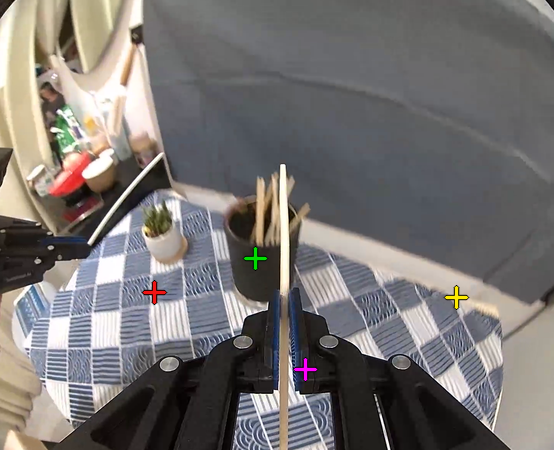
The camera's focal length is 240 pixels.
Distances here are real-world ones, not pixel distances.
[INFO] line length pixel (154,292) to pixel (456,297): 63.1 cm
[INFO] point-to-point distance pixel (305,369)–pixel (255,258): 24.5 cm
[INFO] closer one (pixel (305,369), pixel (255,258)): pixel (305,369)
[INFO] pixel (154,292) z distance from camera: 40.5 cm
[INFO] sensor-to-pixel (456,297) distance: 38.8 cm
